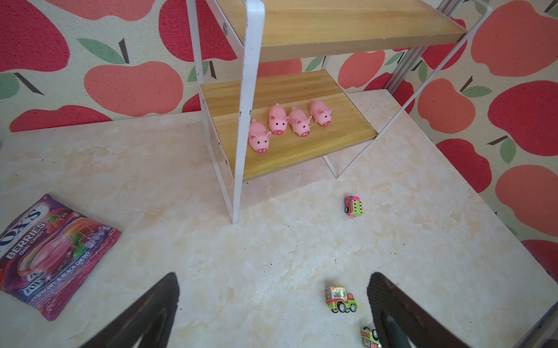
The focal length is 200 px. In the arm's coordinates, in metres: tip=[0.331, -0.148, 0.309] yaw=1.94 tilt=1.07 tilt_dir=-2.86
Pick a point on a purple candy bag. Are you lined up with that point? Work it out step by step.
Purple candy bag: at (51, 256)
Spot straight below the gripper: (247, 303)
Gap right in the picture ≈ -0.303 m
Gap up in the picture ≈ 0.057 m
Picture right, in the arm's axes = (cos(yaw), sin(yaw)) = (cos(1.94), sin(1.94)) = (-0.361, 0.933)
Picture up, in the arm's axes = (-sin(yaw), cos(yaw)) = (-0.933, -0.361)
Move = gap right × picture right + gap up × picture up = -0.303 × (-0.361, 0.933) + 0.057 × (-0.933, -0.361) = (0.056, -0.303) m
Target = tip + move = (0.331, -0.148) + (0.056, -0.303) = (0.387, -0.451) m
Length of the move = √(0.056² + (-0.303)²) = 0.308 m
Lined up (within 0.02 m)? 0.308 ≥ 0.02, so no
